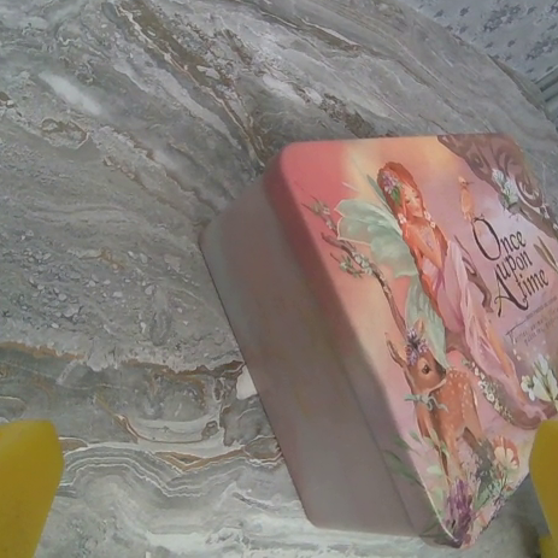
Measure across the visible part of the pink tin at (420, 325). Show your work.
Actual size ≈ 17.5 cm
Opposite edges: (347, 142), (495, 511)
Size in pixels = √((495 − 347)² + (511 − 142)²) = 398 px
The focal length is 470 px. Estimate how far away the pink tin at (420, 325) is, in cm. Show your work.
Depth = focal length × actual size ÷ size in pixels = 470 × 17.5 ÷ 398 = 20.7 cm
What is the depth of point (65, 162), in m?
0.23
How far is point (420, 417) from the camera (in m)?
0.19
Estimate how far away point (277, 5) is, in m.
0.39
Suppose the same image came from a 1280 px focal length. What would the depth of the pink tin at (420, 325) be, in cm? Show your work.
Depth = focal length × actual size ÷ size in pixels = 1280 × 17.5 ÷ 398 = 56.3 cm
